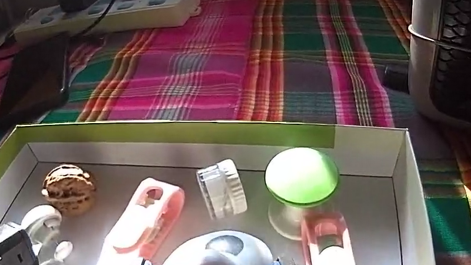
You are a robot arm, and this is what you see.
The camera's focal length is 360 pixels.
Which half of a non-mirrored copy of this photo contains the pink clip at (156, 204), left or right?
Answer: left
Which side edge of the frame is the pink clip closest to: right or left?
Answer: left
